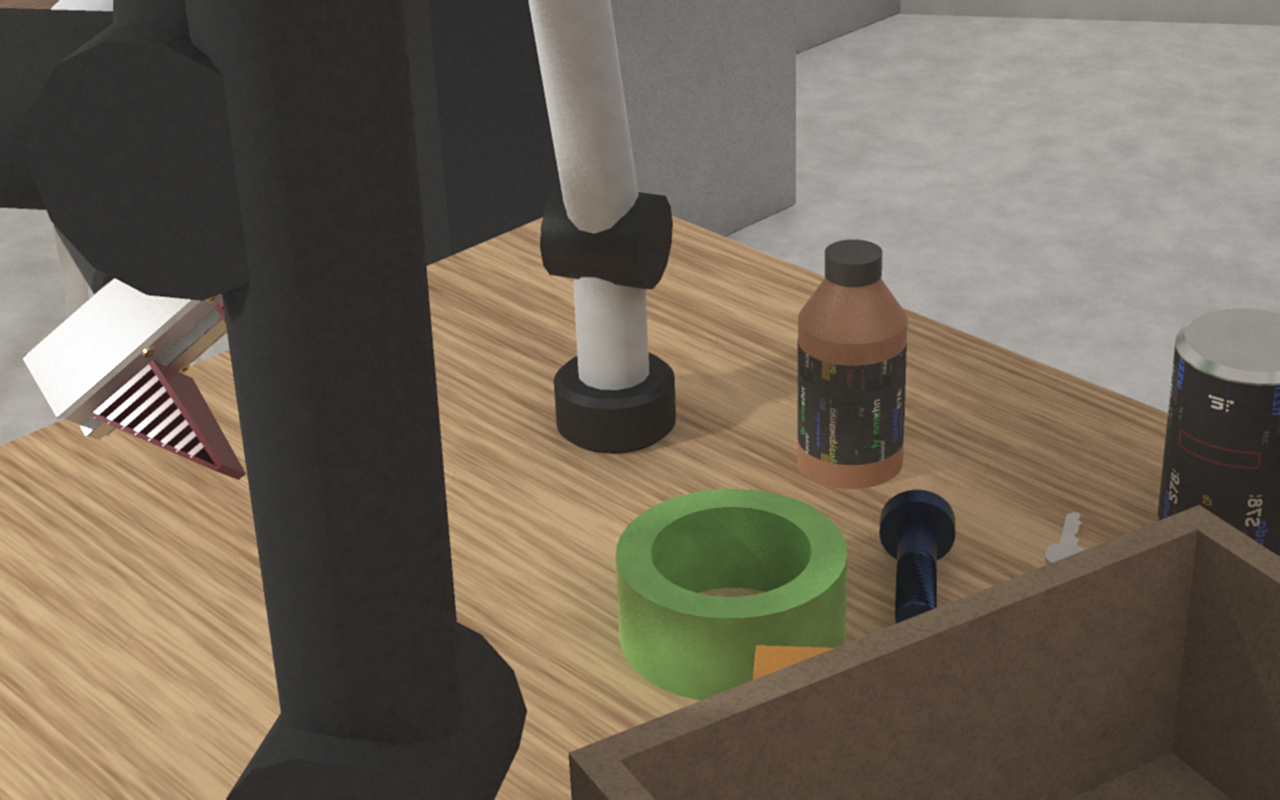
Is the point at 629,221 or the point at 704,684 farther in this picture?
the point at 629,221

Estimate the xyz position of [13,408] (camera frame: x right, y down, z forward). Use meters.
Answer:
(-0.750, 0.010, 2.491)

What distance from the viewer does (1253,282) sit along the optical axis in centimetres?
265.8

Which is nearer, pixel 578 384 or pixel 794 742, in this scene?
pixel 794 742

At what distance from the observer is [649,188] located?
2688 millimetres

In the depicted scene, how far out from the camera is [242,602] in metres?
1.044

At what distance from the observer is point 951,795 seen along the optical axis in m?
0.846

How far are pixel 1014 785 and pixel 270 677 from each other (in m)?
0.355

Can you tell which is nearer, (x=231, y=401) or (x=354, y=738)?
(x=354, y=738)

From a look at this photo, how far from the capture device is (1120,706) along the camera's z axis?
879mm

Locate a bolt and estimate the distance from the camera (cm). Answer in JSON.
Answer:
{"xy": [916, 547], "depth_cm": 101.3}

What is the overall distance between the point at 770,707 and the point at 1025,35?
2.858 meters

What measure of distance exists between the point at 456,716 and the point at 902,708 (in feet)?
0.637

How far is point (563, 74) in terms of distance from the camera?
103.4cm

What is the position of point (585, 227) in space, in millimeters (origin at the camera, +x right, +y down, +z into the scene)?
(-29, -91, 1097)

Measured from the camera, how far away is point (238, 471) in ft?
2.702

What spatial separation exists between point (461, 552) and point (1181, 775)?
38.0 cm

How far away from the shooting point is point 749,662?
948 millimetres
